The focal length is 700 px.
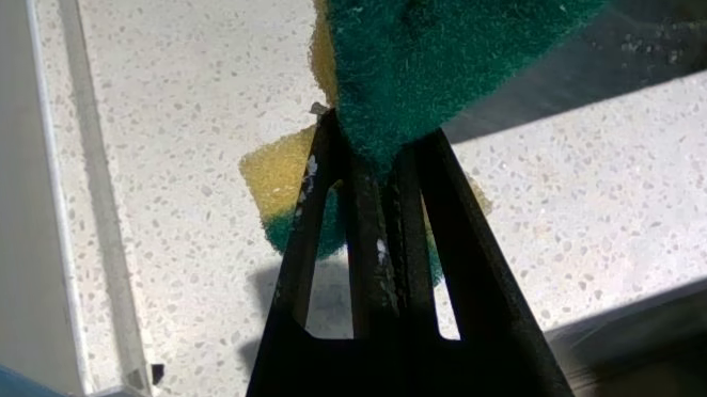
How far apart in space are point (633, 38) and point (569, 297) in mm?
408

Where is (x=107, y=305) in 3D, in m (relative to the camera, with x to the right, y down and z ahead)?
(-0.099, 0.043, 0.275)

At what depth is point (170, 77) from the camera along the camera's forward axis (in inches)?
14.73

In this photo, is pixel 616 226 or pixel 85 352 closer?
pixel 85 352

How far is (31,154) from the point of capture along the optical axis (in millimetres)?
274

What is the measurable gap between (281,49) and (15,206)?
0.188 metres

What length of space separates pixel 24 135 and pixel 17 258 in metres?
0.066

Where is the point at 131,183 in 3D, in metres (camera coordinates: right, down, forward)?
(-0.113, -0.008, 0.347)

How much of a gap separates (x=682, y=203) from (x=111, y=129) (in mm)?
292

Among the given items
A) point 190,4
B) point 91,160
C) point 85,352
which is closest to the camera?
point 85,352

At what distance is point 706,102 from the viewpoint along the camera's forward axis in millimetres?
379

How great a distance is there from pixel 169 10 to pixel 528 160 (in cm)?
21.8

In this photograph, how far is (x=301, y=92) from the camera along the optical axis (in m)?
0.375

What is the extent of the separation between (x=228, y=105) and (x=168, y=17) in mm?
70

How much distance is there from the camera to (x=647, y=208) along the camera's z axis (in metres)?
0.348

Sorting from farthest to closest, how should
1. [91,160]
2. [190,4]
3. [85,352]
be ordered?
[190,4] → [91,160] → [85,352]

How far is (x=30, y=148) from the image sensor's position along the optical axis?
0.905 feet

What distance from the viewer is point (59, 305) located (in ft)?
0.848

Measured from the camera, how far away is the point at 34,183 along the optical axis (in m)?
0.271

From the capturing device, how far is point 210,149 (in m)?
0.357

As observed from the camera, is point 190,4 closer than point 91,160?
No

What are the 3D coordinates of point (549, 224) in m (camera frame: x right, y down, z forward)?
(0.094, 0.012, 0.342)

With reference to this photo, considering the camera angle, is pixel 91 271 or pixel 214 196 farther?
pixel 214 196
